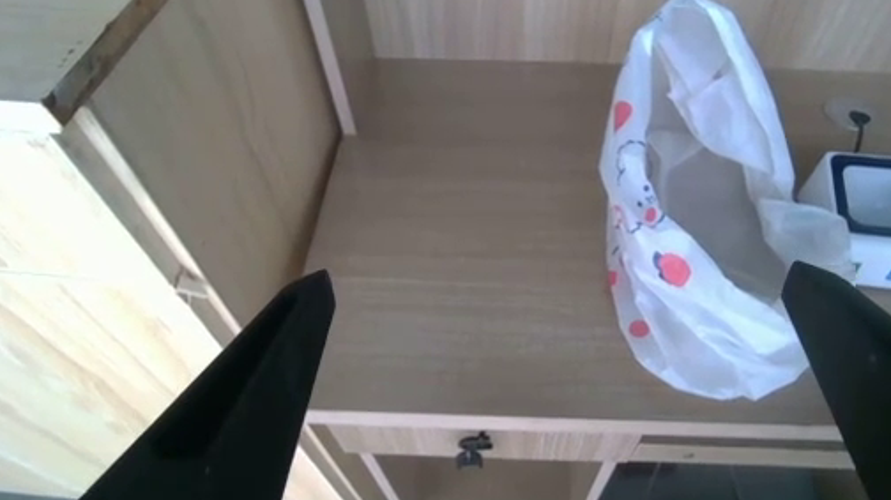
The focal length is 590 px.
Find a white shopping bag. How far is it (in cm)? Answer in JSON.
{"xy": [711, 230], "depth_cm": 57.2}
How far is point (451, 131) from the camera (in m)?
0.656
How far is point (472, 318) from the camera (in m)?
0.521
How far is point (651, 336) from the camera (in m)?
0.475
